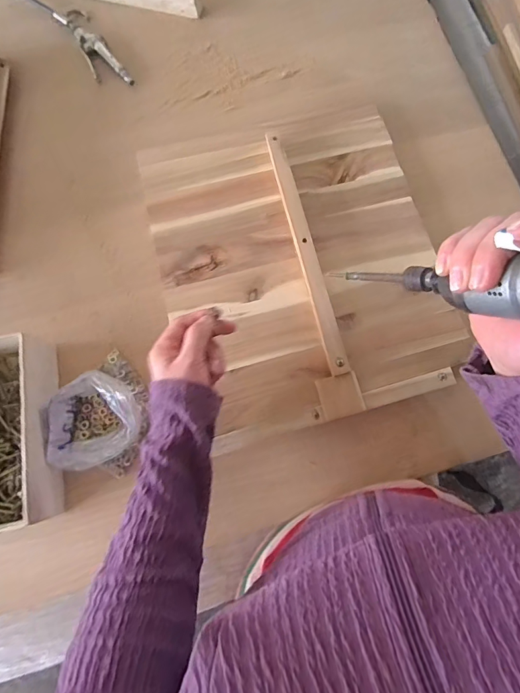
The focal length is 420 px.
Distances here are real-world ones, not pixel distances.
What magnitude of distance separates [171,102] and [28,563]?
630 mm

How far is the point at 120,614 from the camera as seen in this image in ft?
1.120

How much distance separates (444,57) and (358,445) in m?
0.603

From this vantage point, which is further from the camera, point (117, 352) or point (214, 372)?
point (117, 352)

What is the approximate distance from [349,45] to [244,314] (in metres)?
0.487

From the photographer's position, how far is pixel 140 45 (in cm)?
62.2

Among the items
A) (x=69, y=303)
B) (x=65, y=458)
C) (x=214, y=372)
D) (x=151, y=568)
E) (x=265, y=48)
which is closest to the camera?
(x=151, y=568)

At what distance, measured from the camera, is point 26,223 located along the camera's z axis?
578mm

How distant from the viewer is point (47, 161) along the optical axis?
595 mm

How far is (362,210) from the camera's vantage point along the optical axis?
1.752ft

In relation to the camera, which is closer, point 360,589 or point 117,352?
point 360,589

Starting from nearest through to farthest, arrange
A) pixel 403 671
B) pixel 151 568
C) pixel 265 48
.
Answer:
pixel 403 671 → pixel 151 568 → pixel 265 48

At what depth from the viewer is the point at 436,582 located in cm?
23.7

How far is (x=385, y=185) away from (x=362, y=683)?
52.0cm

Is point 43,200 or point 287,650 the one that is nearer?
point 287,650

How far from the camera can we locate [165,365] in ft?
1.343

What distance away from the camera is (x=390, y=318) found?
1.642ft

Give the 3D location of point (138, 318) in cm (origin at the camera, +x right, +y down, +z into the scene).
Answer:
(-15.1, -4.1, 55.1)

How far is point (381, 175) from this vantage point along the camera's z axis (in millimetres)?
544

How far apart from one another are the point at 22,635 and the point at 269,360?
414 millimetres

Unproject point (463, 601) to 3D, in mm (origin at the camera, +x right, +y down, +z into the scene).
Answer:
(107, 131, 226)

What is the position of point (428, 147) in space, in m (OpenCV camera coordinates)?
(0.240, -0.285, 0.544)

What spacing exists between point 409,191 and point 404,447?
0.337m
